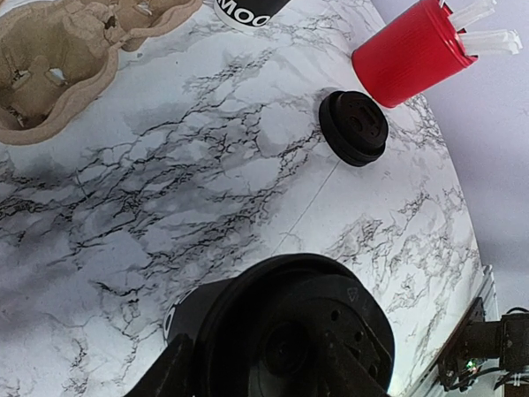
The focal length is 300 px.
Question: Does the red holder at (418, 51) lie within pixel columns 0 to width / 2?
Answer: no

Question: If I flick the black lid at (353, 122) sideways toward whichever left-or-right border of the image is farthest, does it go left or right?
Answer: left

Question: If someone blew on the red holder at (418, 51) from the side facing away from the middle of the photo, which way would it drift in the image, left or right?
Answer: left

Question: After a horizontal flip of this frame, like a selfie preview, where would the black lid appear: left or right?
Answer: left

